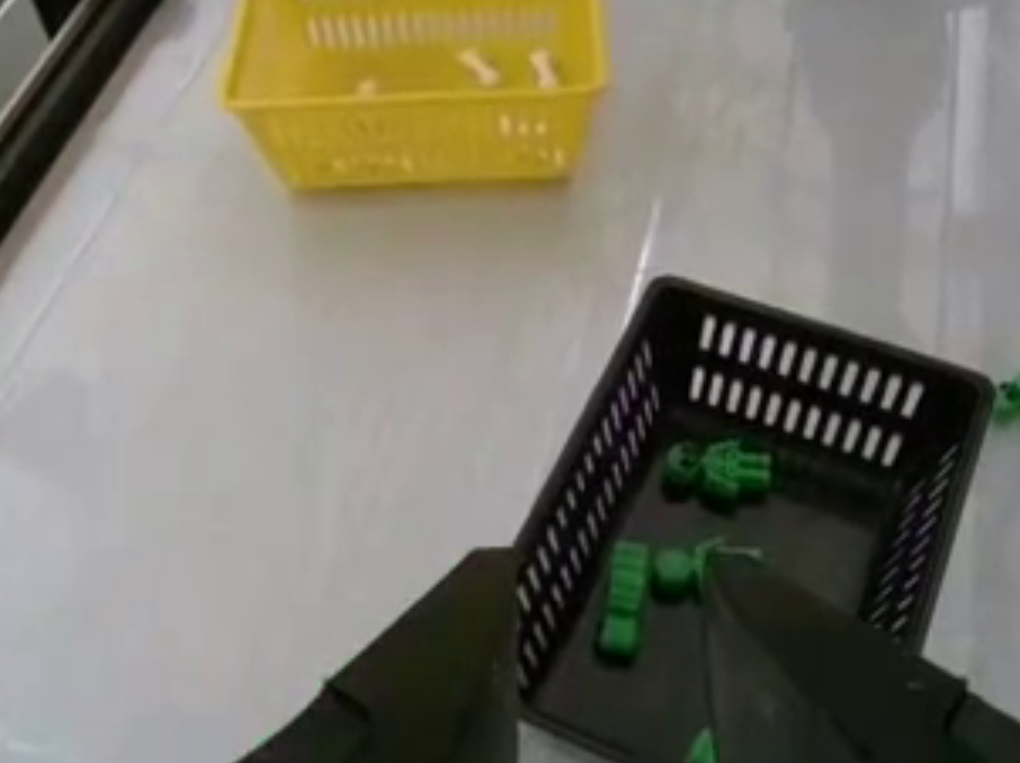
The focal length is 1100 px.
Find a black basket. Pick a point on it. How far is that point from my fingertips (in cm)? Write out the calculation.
Where the fingertips would meet: pixel (614, 599), depth ≈ 11.0 cm
Black basket: pixel (866, 413), depth ≈ 35.6 cm
Ahead = object depth − fingertip depth = 35.6 − 11.0 = 24.6 cm
Right of the fingertips ≈ 10.5 cm
Down from the fingertips ≈ -1.7 cm
Straight-line distance = √(ahead² + right² + down²) = √(24.6² + 10.5² + (-1.7)²) = 26.8 cm
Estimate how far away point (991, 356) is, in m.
0.401
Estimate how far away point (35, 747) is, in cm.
34.1
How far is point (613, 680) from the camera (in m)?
0.337
